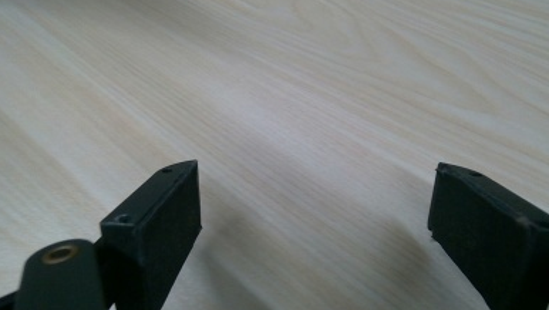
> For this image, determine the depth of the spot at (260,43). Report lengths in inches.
6.2 in
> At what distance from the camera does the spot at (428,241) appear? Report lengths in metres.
0.106 m
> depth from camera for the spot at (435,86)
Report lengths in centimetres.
14.1 cm
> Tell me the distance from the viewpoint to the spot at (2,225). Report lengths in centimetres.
11.3 cm
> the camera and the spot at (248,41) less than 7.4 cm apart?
no
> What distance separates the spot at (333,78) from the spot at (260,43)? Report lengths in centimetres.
4.3 cm
